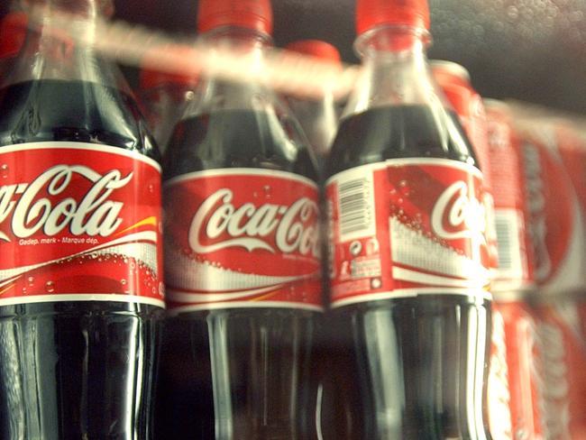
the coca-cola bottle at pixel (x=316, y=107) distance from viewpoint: 65.4 centimeters.
